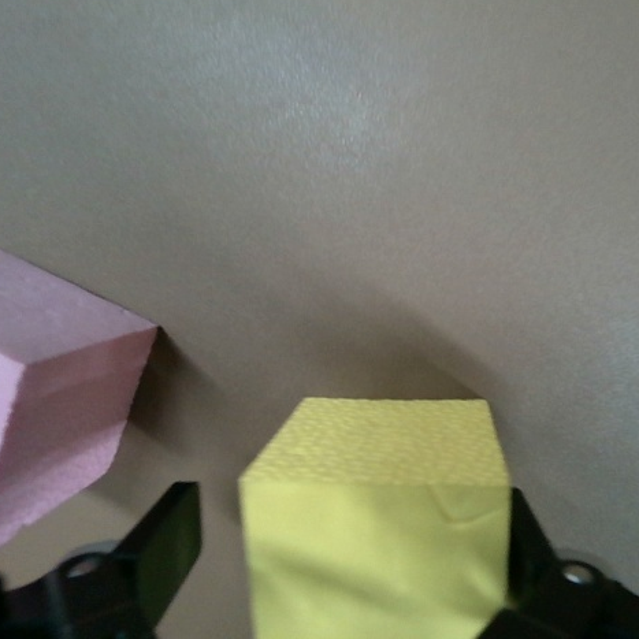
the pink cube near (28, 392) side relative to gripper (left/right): left
